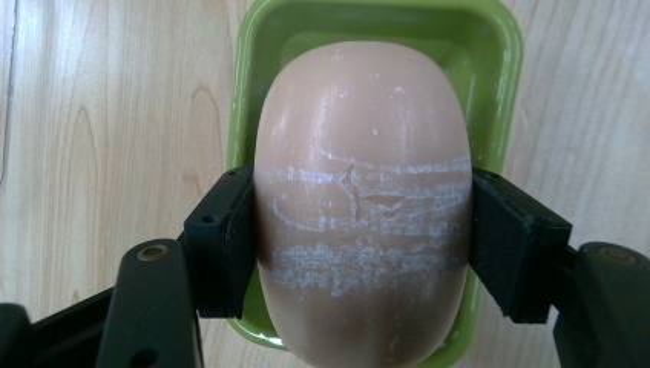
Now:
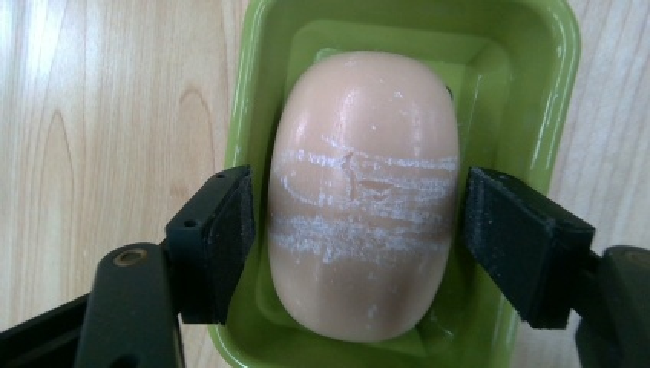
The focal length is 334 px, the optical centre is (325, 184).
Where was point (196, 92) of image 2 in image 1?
[206, 90]
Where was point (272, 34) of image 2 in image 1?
[271, 40]
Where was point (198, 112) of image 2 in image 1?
[207, 108]
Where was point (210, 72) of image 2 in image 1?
[218, 72]
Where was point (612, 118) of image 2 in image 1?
[575, 113]
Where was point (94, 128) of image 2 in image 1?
[115, 121]
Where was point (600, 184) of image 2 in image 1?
[564, 173]
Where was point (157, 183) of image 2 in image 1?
[171, 171]
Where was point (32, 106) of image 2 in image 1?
[61, 102]
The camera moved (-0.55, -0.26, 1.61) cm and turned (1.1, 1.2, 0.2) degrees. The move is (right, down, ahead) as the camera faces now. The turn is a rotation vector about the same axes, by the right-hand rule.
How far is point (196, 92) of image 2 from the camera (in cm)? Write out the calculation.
In image 1: (206, 90)
Lens distortion: small
With the camera's turn undone = (206, 90) rotated by (-1.1, -1.2, -0.2) degrees = (198, 97)
Parallax in y = 97 - 92 = 5 px, too small to triangulate
Depth: about 13.9 cm
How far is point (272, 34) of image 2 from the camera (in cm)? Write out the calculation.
In image 1: (271, 40)
Lens distortion: small
With the camera's turn undone = (271, 40) rotated by (-1.1, -1.2, -0.2) degrees = (264, 47)
Parallax in y = 47 - 34 = 13 px
Pixels from centre = 47 - 184 = -137 px
Depth = (focal length * move down - pixels from centre * move ahead) / parallax = (334 * (-0.26) - (-137) * 1.61) / 13 = (-86.84 - (-220.57)) / 13 = 133.73 / 13 = 10.3 cm
